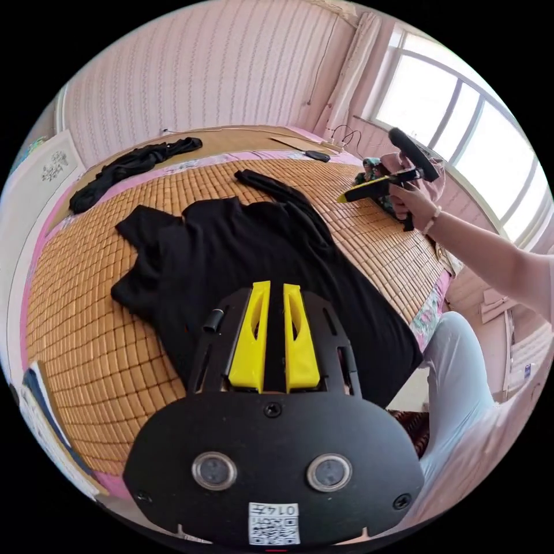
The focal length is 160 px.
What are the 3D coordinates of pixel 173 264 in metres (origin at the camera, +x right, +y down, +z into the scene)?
(-0.190, -0.034, 0.256)

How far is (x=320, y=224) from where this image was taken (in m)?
0.40

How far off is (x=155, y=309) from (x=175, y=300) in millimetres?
36

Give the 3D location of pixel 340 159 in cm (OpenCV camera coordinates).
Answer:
(40.4, -81.9, 85.0)

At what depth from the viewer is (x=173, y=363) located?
0.20m

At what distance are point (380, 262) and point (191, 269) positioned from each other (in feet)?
1.50

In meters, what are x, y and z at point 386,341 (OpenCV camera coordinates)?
(0.222, 0.121, 0.279)

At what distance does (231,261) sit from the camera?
0.30m

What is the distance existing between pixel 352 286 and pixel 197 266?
1.033ft

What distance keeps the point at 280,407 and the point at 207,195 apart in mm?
517

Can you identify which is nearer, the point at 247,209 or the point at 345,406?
the point at 345,406

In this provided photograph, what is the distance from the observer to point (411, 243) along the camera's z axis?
1.645ft

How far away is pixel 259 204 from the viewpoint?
1.276 feet

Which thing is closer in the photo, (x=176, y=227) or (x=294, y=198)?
(x=176, y=227)

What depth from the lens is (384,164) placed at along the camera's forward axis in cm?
45.8

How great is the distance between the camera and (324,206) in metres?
0.48

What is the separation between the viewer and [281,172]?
0.56 meters

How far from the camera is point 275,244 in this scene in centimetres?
35.0

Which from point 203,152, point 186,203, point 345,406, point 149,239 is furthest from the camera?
point 203,152

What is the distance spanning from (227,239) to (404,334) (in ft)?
1.47

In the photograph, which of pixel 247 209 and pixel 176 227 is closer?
pixel 176 227

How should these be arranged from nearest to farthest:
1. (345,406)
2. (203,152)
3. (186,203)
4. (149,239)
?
(345,406) → (149,239) → (186,203) → (203,152)

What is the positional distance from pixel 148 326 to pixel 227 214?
0.30 m
